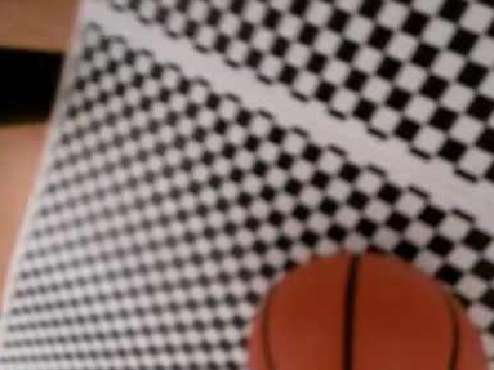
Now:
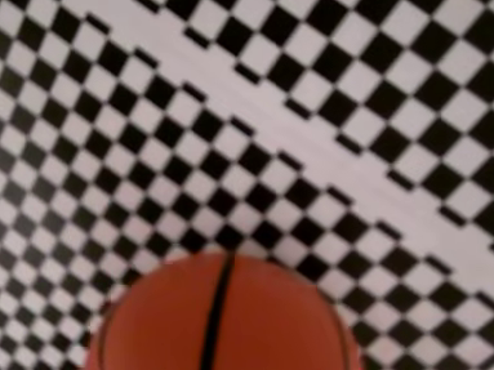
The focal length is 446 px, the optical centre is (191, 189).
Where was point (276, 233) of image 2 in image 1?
[413, 249]
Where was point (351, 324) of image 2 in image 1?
[490, 321]
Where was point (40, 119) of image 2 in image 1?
[226, 178]
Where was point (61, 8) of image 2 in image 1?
[238, 104]
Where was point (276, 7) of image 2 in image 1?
[393, 84]
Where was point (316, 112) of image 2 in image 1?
[435, 153]
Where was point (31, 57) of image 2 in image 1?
[219, 138]
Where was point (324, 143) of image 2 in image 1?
[445, 176]
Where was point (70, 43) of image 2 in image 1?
[245, 126]
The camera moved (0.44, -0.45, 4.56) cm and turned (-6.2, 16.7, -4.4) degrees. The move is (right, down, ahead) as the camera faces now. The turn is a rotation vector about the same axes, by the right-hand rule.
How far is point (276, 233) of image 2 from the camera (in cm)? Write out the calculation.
Same point in image 1: (413, 249)
Lens distortion: small
Corrected for the turn = (413, 249) rotated by (6.2, -16.7, 4.4) degrees = (264, 207)
Shift in y = 207 - 233 = -26 px
Pixels from centre = 207 - 189 = 18 px
Depth = (focal length × move down - pixels from centre × move ahead) / shift = (446 × (-0.45) - 18 × 4.56) / (-26) = (-200.7 - 82.08) / (-26) = -282.78 / (-26) = 10.9 cm
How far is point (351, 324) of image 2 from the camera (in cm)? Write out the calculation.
Same point in image 1: (490, 321)
Lens distortion: small
Corrected for the turn = (490, 321) rotated by (6.2, -16.7, 4.4) degrees = (317, 271)
Shift in y = 271 - 324 = -53 px
Pixels from centre = 271 - 189 = 82 px
Depth = (focal length × move down - pixels from centre × move ahead) / shift = (446 × (-0.45) - 82 × 4.56) / (-53) = (-200.7 - 373.92) / (-53) = -574.62 / (-53) = 10.8 cm
